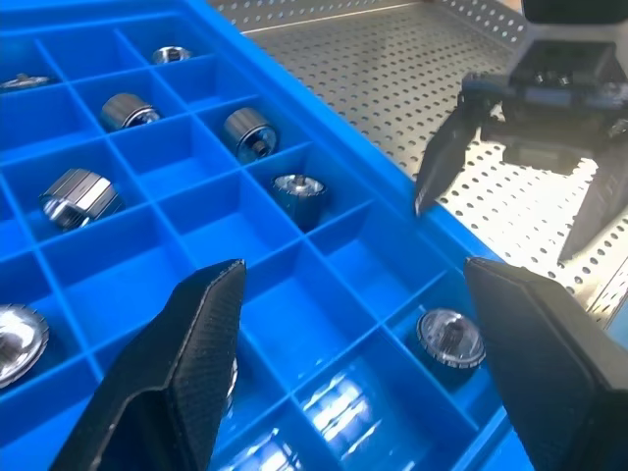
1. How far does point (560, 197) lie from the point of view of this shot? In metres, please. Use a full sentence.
Along the camera's viewing axis, point (560, 197) is 0.332 m out.
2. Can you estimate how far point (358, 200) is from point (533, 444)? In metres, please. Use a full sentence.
In the real scene, point (533, 444) and point (358, 200) are separated by 0.167 m, point to point.
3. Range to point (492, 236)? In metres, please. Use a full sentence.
Point (492, 236) appears at a camera distance of 0.284 m.
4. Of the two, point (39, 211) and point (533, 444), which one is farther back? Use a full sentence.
From the camera's viewpoint, the farther of point (39, 211) and point (533, 444) is point (39, 211).
